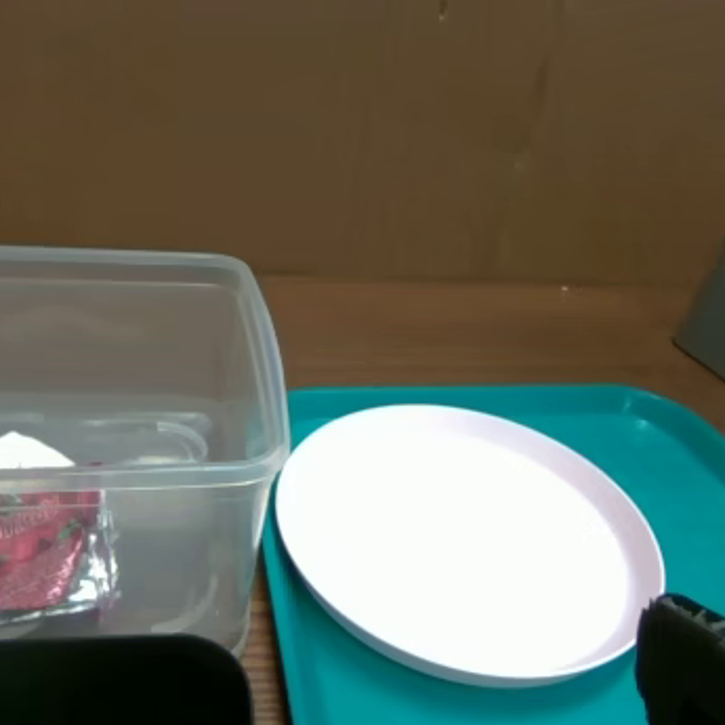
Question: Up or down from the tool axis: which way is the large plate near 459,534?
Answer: It's down.

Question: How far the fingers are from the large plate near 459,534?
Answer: My estimate: 0.264 meters.

